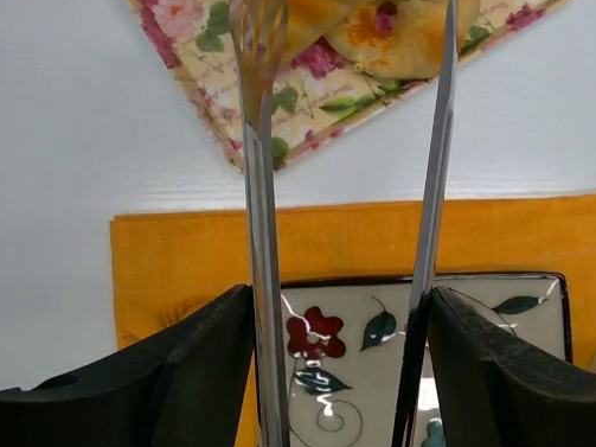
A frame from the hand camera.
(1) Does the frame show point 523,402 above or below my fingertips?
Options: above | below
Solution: below
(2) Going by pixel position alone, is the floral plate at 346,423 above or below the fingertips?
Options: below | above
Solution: below
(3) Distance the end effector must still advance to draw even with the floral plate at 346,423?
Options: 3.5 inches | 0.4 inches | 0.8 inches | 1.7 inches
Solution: 0.8 inches
